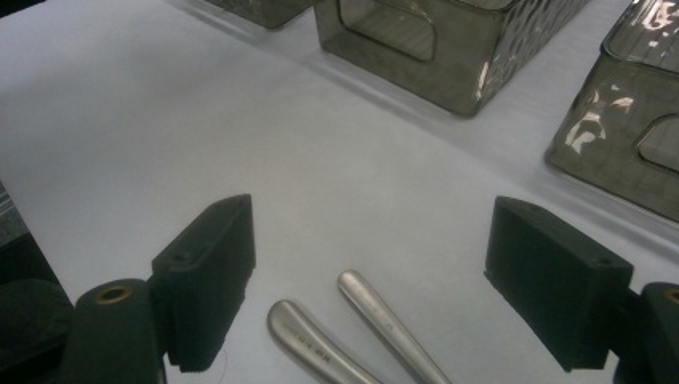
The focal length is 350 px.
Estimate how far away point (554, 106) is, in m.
0.24
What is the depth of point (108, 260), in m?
0.20
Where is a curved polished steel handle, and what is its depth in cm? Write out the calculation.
Position in the image: (293, 330)
Edges: (308, 364), (329, 340)
Apparent size = √((329 - 308)² + (364 - 340)²) = 32 px
True size ≈ 1.4 cm
Distance = focal length · true size / apparent size = 350 · 1.4 / 32 = 15.3 cm
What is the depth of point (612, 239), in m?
0.18
